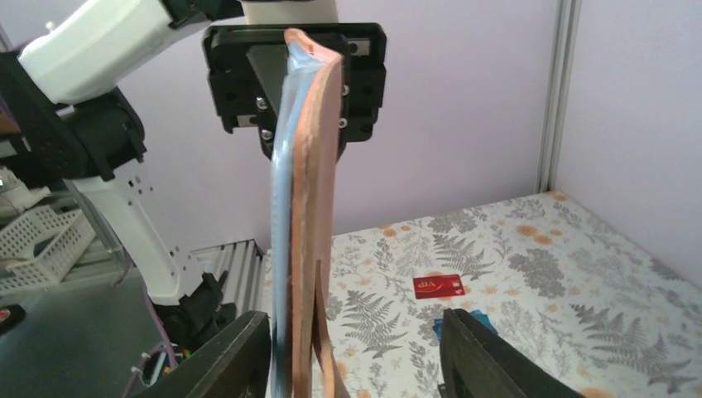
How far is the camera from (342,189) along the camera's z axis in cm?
81.5

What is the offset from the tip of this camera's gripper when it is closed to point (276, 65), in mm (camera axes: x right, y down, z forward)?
(-39, -100, 75)

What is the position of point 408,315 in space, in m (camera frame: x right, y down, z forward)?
(0.093, 0.188, 0.592)

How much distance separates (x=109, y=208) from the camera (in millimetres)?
412

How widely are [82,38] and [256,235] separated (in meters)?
0.593

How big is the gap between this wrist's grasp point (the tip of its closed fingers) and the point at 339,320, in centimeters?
53.7

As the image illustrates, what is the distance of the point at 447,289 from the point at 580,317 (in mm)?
204

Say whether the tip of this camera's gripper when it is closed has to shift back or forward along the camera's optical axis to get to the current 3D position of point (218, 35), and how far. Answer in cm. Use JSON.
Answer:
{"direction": "forward", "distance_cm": 8.2}

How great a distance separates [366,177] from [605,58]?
1.663ft

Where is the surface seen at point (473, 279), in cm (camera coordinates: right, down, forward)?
(22.0, 13.9, 64.2)

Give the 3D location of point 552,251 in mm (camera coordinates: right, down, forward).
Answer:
(379, 94, 670)

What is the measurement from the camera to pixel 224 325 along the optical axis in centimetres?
61.7

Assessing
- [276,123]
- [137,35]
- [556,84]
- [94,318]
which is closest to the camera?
[276,123]

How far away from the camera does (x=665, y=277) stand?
580 millimetres

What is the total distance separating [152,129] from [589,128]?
876 millimetres

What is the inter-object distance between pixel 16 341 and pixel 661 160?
119.3 cm

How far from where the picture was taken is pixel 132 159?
1.364ft

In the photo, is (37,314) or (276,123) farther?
(37,314)

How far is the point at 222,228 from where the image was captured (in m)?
0.831

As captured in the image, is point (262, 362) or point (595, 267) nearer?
point (262, 362)

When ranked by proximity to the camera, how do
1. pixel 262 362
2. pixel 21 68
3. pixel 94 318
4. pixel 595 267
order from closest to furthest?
pixel 262 362 → pixel 21 68 → pixel 595 267 → pixel 94 318

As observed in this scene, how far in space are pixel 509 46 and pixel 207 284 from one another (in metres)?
0.712

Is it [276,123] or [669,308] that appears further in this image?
[669,308]

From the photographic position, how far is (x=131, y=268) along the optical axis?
820 mm

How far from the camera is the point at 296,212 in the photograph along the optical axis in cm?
6.9

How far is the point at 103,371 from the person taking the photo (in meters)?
0.580

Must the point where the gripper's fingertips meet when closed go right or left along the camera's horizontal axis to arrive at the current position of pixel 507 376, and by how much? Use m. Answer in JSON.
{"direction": "right", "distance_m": 0.024}
